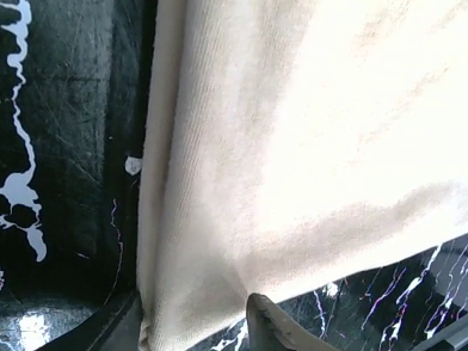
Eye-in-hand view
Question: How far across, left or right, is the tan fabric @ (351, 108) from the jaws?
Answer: 0.052 meters right

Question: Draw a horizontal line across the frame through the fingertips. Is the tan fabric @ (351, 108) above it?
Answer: yes

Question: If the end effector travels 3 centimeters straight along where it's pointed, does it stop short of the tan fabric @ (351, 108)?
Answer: yes

